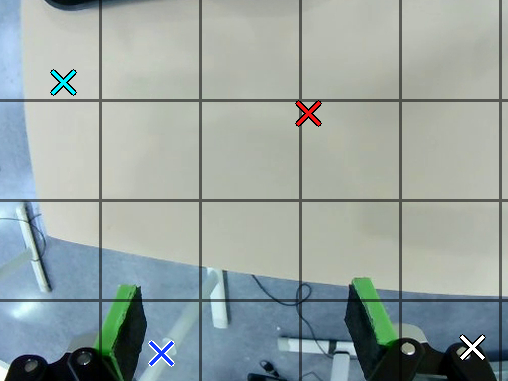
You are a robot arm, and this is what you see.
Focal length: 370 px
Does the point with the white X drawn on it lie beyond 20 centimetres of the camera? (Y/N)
N

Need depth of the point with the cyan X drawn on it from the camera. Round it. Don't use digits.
twenty-seven centimetres

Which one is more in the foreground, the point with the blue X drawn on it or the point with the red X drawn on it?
the point with the red X drawn on it

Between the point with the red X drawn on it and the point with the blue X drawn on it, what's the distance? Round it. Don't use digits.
ninety-three centimetres

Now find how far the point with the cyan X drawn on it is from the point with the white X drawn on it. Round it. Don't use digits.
thirty-two centimetres

